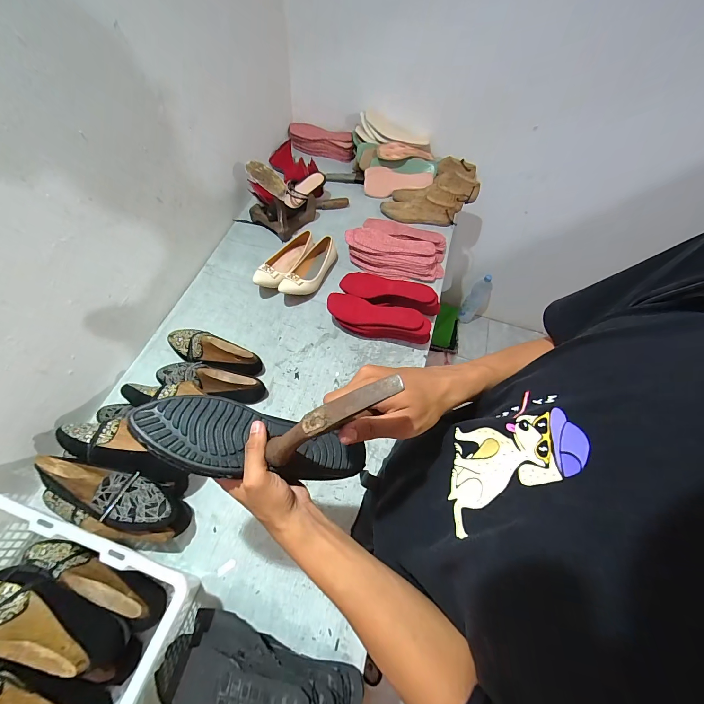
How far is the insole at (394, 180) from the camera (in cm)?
110.1
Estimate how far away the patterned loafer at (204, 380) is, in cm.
71.2
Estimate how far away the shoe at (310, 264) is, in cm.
89.3
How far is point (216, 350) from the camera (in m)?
0.711
